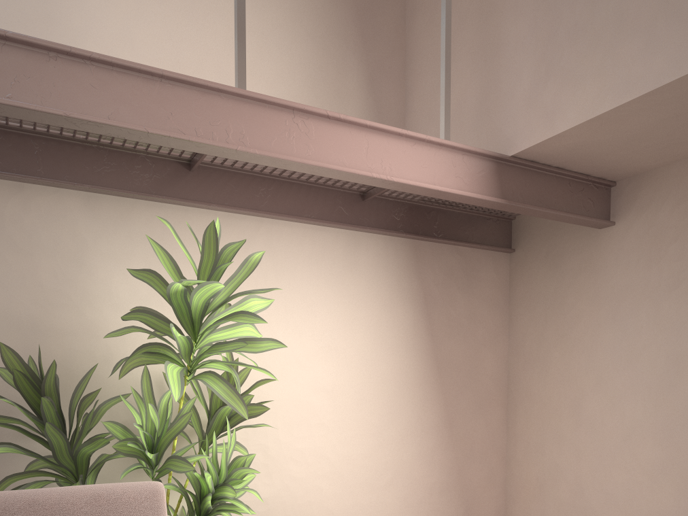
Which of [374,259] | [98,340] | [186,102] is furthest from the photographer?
[374,259]

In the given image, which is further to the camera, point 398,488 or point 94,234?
point 398,488

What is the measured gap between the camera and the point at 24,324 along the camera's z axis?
2.49 m

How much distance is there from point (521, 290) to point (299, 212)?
139 centimetres

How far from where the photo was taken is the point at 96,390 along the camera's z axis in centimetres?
233

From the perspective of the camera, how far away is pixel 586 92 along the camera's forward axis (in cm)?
252

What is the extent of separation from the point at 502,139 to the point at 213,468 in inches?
74.1

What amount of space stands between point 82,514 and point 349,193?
6.85 feet

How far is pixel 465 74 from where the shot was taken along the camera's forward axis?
3.22 metres

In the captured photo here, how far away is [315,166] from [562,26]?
1146 mm

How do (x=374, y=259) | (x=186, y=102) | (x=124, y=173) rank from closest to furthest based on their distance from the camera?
(x=186, y=102) → (x=124, y=173) → (x=374, y=259)

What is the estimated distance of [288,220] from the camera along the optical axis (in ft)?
10.2

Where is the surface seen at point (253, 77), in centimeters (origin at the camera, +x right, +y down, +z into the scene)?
(-42, -82, 328)

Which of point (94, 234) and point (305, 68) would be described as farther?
point (305, 68)

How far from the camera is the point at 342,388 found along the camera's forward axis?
3.08 meters

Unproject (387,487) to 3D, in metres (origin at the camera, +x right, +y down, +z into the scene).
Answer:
(0.23, 1.19, 3.10)

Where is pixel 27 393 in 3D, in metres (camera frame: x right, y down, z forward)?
(-1.09, 0.46, 2.11)

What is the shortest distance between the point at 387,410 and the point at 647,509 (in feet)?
4.45

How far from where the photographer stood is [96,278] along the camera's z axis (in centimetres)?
266

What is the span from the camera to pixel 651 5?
2330 millimetres

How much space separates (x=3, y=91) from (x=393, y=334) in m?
1.99

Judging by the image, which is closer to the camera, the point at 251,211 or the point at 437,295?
the point at 251,211

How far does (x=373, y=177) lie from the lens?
8.19 feet
